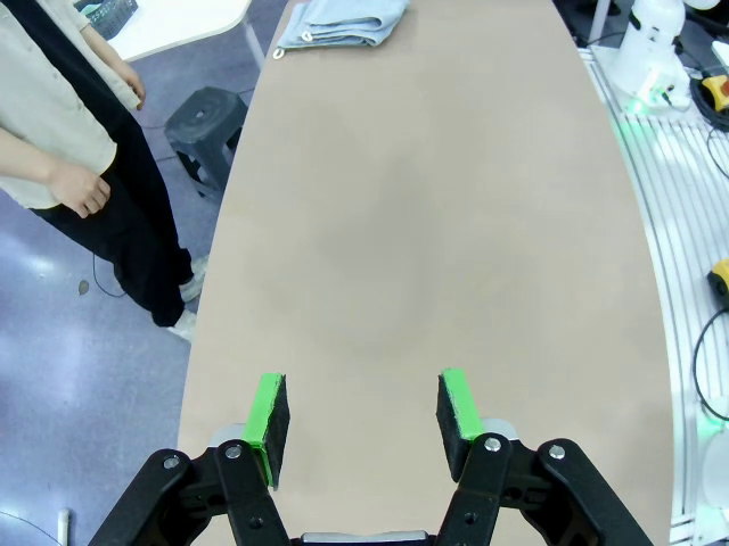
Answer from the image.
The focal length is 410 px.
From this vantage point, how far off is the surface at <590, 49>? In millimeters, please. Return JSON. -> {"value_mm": 780}
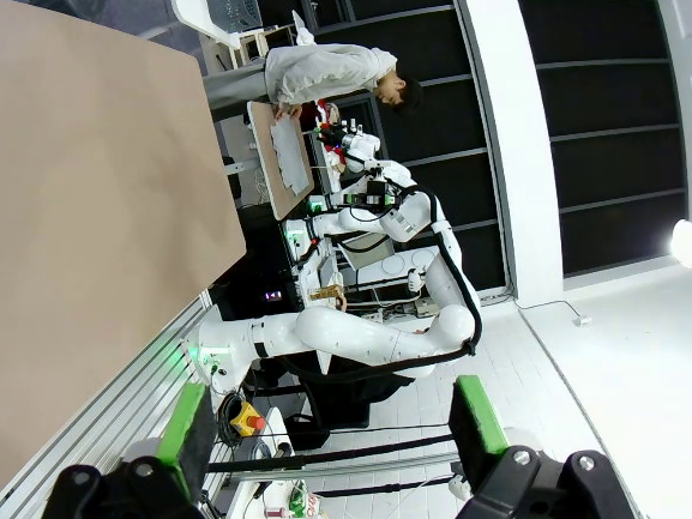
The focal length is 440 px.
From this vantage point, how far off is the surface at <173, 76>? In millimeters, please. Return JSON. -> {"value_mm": 940}
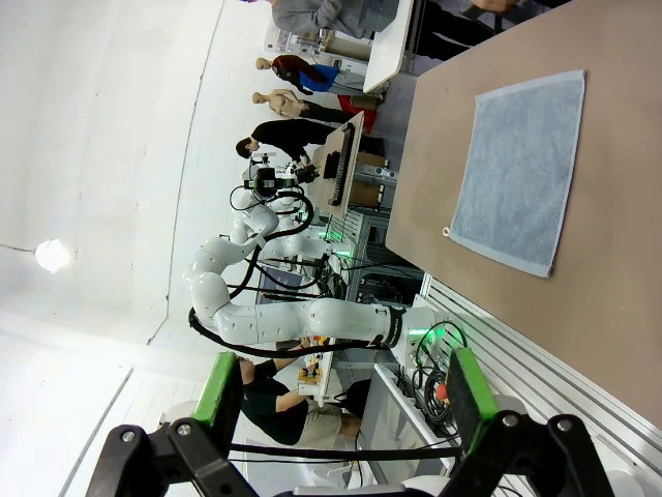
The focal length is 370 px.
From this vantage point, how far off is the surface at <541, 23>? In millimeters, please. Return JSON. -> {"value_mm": 548}
